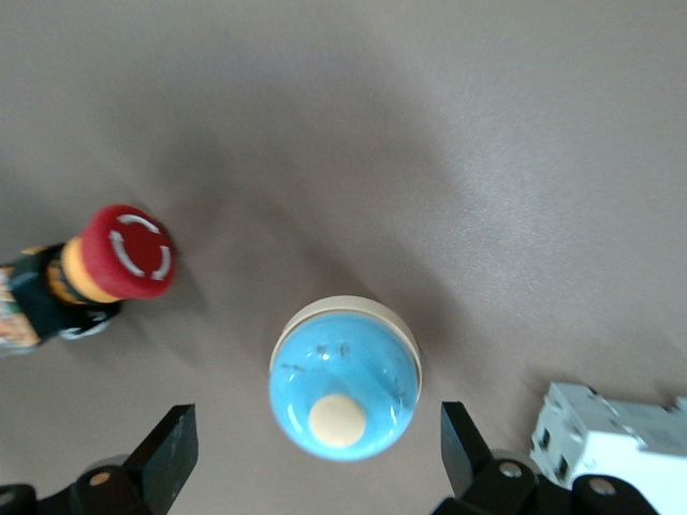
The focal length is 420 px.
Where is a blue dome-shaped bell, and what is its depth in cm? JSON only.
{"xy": [344, 374], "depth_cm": 14.4}
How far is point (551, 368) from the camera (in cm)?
17.4
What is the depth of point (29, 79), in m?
0.164
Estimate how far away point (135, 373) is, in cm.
19.3
